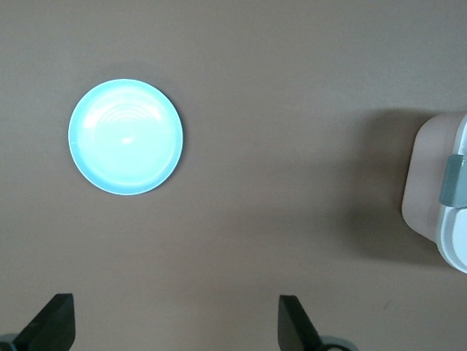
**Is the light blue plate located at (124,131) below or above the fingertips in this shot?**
In the shot, the light blue plate located at (124,131) is above the fingertips.

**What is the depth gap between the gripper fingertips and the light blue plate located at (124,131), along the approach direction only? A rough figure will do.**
The light blue plate located at (124,131): 42 cm.

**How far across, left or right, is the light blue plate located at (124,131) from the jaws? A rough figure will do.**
11 cm left, roughly.

